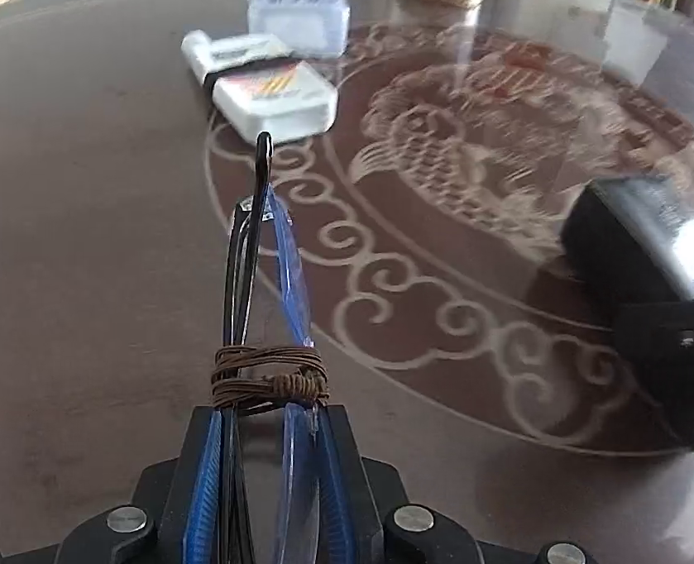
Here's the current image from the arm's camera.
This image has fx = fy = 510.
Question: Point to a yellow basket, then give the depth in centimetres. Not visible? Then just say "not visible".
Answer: not visible

